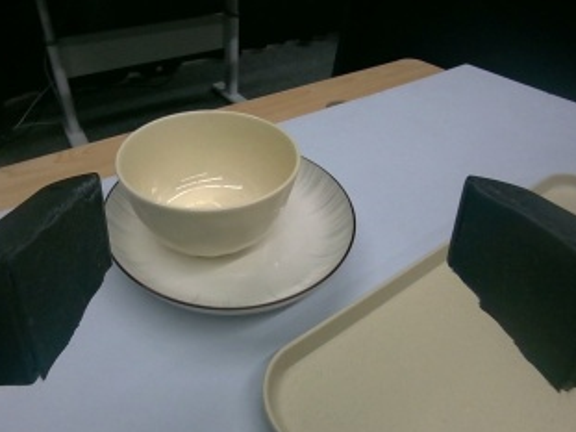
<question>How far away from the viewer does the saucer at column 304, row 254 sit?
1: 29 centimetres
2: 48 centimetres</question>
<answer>1</answer>
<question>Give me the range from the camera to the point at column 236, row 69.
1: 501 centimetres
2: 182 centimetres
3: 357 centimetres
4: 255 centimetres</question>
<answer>2</answer>
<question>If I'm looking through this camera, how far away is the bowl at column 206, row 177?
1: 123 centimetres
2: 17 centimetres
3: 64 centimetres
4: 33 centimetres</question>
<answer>4</answer>
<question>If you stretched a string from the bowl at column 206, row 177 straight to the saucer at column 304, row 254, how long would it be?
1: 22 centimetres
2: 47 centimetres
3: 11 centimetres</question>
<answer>3</answer>
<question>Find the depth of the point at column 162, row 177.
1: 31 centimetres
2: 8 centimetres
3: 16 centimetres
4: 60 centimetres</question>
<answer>1</answer>
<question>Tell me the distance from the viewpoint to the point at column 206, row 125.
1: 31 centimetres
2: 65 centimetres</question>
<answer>1</answer>
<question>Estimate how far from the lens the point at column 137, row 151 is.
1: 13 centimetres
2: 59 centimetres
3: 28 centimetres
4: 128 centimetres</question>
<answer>3</answer>
